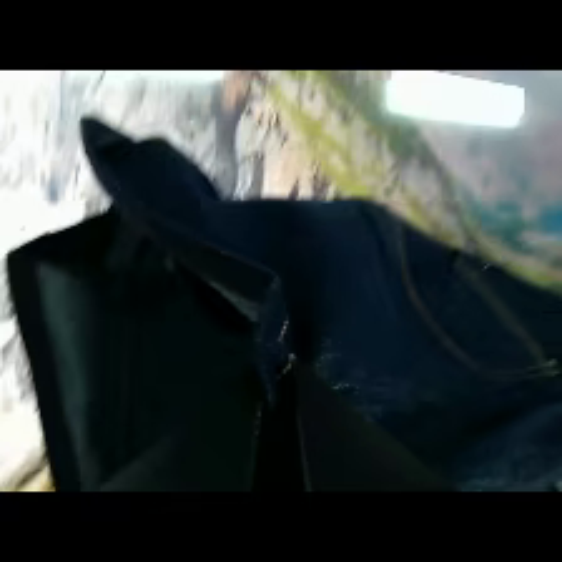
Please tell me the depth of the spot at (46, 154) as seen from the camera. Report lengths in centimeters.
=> 33.2 centimetres
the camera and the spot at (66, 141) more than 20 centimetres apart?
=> Yep
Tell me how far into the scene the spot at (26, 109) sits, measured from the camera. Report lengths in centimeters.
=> 32.6 centimetres
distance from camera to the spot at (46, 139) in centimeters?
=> 33.3 centimetres
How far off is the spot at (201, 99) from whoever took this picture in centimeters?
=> 37.4 centimetres
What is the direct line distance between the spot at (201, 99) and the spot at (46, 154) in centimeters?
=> 10.2 centimetres
